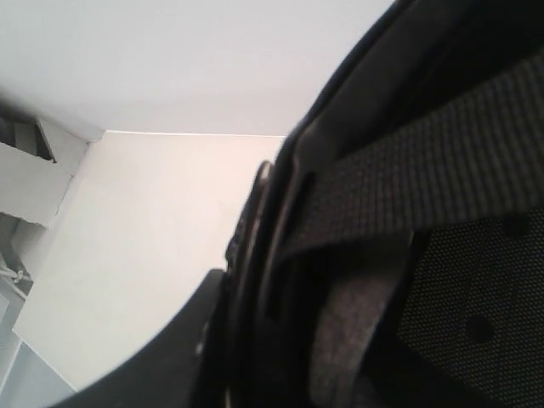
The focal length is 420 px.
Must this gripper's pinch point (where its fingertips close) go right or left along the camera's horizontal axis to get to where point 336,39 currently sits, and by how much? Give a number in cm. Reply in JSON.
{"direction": "right", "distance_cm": 8.3}

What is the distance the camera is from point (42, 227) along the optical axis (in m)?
1.496

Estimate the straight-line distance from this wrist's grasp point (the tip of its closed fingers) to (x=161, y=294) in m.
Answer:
0.867

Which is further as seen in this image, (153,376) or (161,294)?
(161,294)

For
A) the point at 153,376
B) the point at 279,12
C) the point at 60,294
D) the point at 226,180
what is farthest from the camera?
the point at 60,294

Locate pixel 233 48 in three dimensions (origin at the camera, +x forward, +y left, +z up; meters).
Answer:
(0.629, 0.056, 0.204)

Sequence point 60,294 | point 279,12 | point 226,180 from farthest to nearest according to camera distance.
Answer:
point 60,294
point 226,180
point 279,12

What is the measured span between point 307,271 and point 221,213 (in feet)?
2.648

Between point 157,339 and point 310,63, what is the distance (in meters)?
0.556

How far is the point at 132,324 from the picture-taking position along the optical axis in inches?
37.85

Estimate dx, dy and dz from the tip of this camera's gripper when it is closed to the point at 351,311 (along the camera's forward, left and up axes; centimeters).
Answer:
(-4.8, -1.4, 1.0)

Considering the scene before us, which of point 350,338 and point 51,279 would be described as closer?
point 350,338

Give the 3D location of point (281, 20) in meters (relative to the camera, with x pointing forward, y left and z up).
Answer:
(0.539, -0.014, 0.211)

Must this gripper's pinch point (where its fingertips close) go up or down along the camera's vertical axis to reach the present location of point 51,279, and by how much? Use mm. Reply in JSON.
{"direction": "down", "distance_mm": 258}

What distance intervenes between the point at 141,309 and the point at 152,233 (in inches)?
7.06

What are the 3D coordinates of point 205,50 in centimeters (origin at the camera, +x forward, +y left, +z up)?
(66.0, 10.3, 21.2)

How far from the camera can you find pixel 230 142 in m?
0.922

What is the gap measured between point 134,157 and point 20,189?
541mm

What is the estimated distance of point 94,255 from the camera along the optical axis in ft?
3.867

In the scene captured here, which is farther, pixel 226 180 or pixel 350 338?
pixel 226 180

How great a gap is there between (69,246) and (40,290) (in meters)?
0.181

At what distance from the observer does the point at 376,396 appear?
0.200ft

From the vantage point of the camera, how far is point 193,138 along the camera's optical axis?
1028mm

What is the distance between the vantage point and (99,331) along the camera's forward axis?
3.407 feet

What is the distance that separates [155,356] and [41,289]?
1474 millimetres

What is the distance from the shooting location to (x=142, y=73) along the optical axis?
81.2 centimetres

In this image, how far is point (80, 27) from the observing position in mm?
734
